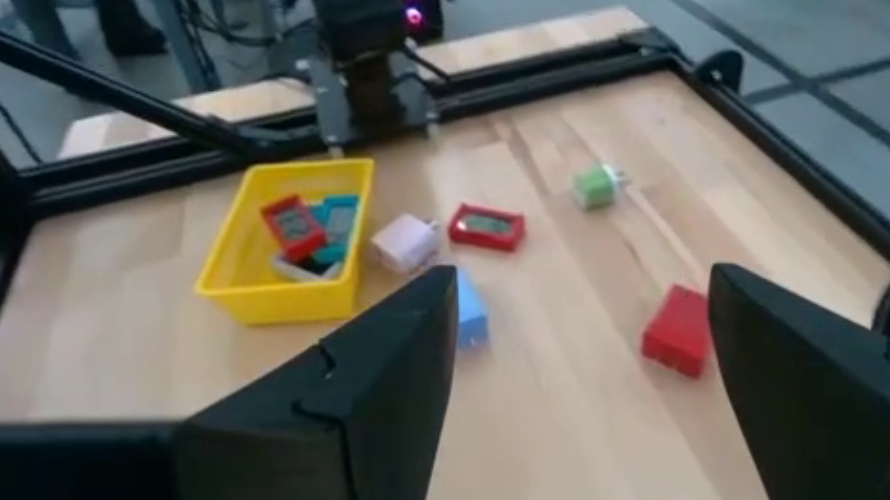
> Measuring the white power adapter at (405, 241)'s sideways offset from the gripper along the camera's left-to-right axis, is it negative or positive?
Negative.
> Starting above the white power adapter, does the gripper need to move right in the image to reach the red block at (677, 340)?
Yes.
> If a tape measure were stretched from the blue block at (472, 317) to the red block at (677, 340), which way would it unroll in the image, right or left?
Right.
